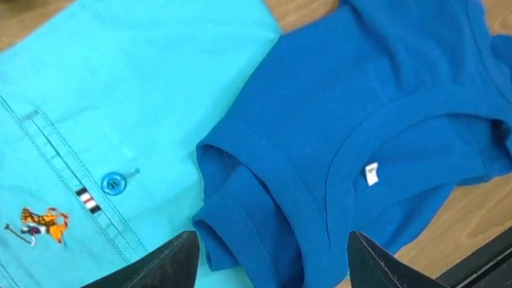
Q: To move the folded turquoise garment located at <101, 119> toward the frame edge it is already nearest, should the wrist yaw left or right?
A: right
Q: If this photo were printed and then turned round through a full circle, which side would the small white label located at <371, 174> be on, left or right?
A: right
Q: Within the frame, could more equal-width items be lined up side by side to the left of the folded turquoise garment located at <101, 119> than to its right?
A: no
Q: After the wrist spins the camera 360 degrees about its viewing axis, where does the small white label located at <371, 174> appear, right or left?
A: right
